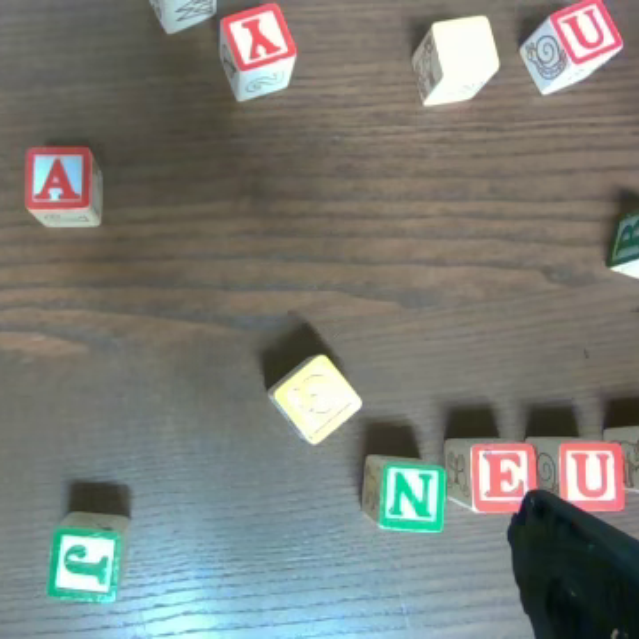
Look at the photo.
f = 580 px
[request] Tell me the width of the yellow-faced cube located at (315, 398) in the real world. Reply in plain English.
[reply] 3.1 centimetres wide.
